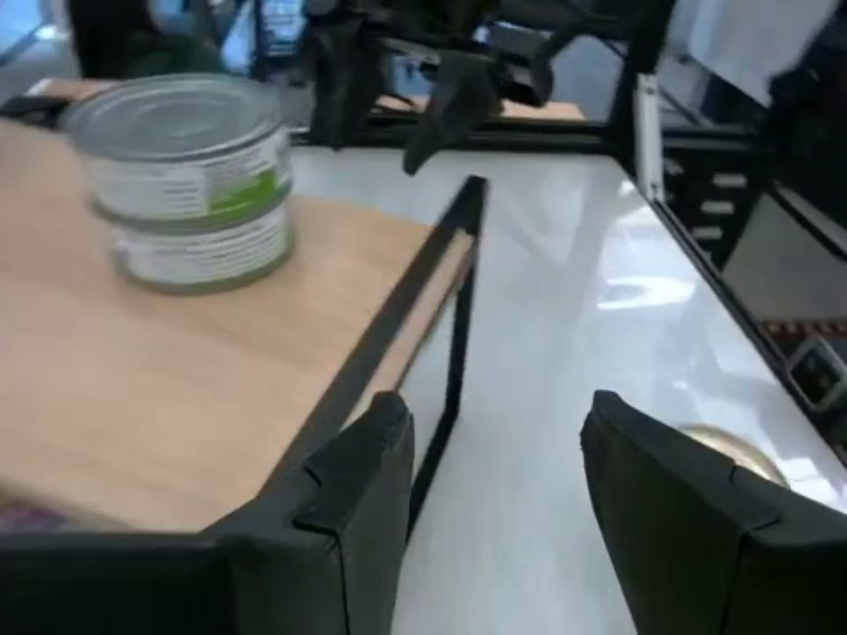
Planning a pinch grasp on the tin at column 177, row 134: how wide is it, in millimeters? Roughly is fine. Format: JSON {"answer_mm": 78}
